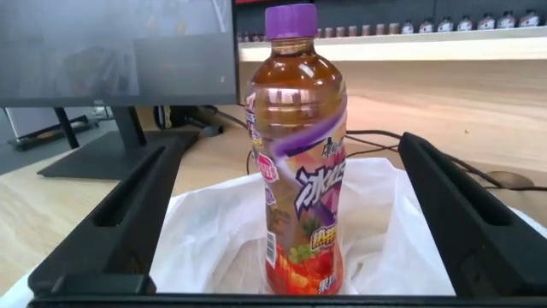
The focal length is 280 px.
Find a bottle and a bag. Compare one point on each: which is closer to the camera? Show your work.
Bottle: at (301, 154), depth ≈ 16.5 cm
Bag: at (214, 239), depth ≈ 25.5 cm
Depths: 16.5 < 25.5
Answer: bottle
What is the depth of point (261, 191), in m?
0.251
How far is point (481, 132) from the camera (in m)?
0.390
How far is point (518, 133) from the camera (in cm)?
36.9
